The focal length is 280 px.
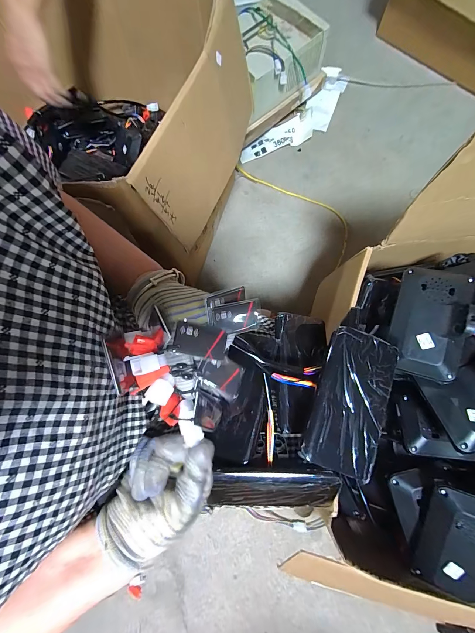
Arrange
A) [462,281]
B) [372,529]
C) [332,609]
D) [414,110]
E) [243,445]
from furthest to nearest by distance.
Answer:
[414,110] → [332,609] → [372,529] → [462,281] → [243,445]

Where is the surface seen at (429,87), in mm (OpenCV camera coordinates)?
(719, -858, 1033)

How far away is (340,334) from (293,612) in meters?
0.841

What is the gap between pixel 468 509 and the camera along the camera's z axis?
348 mm

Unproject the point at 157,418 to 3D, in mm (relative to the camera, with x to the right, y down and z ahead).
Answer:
(-93, 119, 322)

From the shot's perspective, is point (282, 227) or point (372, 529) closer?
point (372, 529)

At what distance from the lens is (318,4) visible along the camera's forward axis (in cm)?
106.3

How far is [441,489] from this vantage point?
1.204ft

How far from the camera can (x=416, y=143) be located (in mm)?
999

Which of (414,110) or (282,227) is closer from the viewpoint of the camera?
(282,227)

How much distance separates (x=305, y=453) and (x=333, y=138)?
43.36 inches

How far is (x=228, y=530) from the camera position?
2.502 feet

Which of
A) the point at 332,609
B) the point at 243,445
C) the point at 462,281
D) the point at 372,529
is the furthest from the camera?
the point at 332,609

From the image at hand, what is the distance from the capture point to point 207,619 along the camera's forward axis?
722 millimetres

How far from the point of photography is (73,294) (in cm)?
20.7

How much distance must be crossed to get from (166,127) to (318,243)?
0.619 meters

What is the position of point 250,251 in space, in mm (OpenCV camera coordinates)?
(43, -215, 914)

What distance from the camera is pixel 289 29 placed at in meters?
0.813

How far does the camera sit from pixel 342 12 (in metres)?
1.065

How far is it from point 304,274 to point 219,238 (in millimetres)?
308

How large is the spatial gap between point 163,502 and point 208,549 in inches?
27.49

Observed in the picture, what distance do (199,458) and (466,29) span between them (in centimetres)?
147.6

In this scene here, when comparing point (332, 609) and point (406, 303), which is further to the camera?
point (332, 609)
